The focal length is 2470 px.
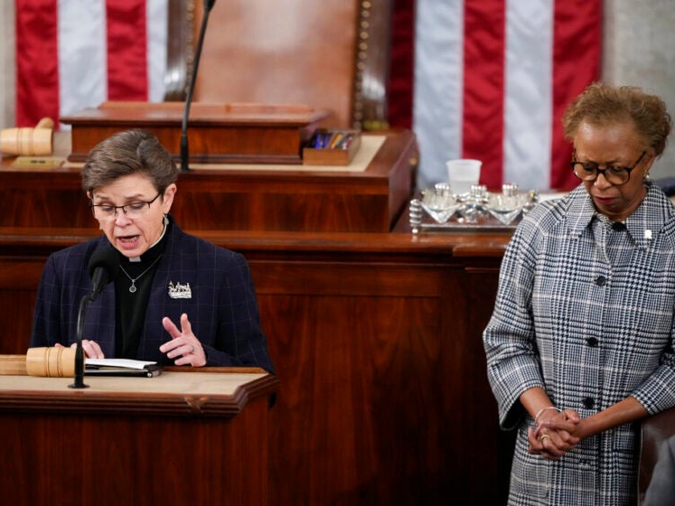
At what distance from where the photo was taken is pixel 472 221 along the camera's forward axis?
7879 mm

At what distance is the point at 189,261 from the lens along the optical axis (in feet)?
19.9

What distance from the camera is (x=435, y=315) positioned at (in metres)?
7.50

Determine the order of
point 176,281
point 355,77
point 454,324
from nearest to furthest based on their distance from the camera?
point 176,281
point 454,324
point 355,77

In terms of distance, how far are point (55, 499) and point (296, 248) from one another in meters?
2.50

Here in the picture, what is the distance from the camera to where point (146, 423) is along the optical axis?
5043 mm

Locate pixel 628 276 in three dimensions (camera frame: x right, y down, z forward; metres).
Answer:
(0.67, 0.05, 5.70)

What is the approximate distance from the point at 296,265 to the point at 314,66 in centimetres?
354

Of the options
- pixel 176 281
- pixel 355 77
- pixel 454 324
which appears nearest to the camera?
pixel 176 281

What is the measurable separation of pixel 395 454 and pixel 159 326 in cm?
182

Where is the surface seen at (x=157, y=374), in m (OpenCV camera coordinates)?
(-0.40, 0.27, 5.47)

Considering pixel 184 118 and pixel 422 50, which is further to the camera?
pixel 422 50

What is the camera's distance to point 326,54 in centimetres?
1105

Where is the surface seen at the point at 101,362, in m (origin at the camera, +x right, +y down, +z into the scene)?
(-0.53, 0.25, 5.52)

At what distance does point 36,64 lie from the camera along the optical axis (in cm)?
1210

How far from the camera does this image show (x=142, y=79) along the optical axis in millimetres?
12062

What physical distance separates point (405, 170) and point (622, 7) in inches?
89.9

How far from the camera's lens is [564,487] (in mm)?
5777

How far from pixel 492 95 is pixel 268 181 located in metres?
3.92

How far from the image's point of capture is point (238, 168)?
8.17m

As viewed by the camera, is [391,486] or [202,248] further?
[391,486]

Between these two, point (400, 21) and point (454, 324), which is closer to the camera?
point (454, 324)

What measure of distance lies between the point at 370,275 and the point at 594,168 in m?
1.98
